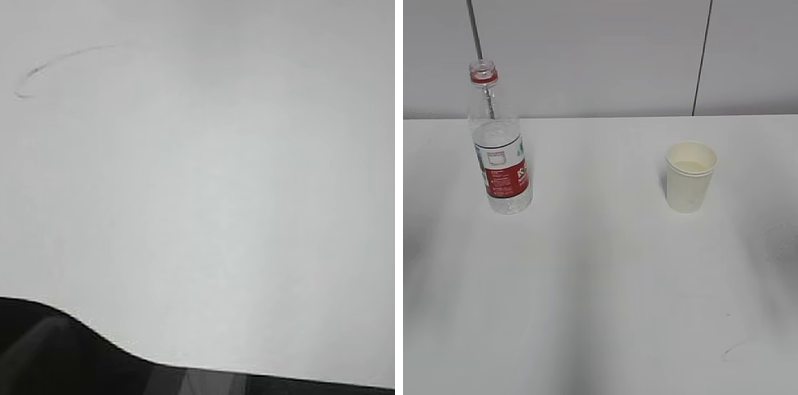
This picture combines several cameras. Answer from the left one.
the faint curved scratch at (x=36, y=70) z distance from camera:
268 millimetres.
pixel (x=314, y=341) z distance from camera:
287 millimetres.
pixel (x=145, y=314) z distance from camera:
293 millimetres.
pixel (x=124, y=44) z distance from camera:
260 millimetres.
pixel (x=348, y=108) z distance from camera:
256 millimetres.
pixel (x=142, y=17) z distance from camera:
256 millimetres.
